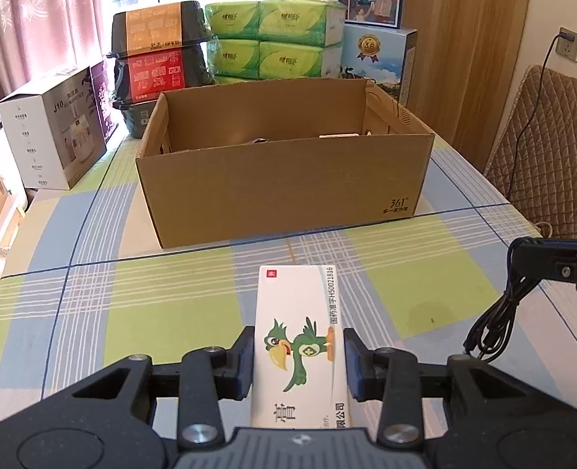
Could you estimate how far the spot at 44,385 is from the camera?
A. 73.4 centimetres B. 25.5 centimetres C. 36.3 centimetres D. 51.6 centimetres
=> B
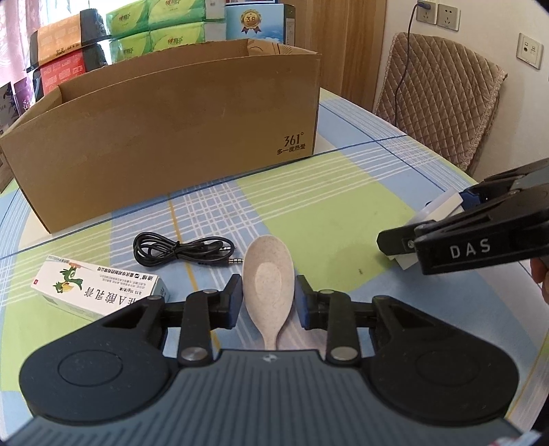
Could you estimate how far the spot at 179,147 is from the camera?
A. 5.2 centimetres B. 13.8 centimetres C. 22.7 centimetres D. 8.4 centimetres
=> C
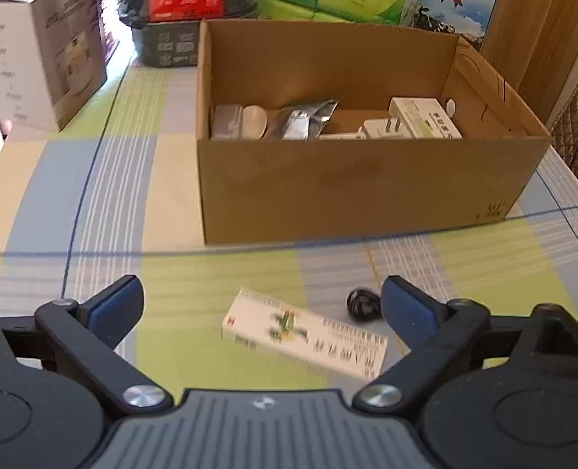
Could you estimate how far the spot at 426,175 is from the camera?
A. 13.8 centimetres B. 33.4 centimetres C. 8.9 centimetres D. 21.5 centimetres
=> B
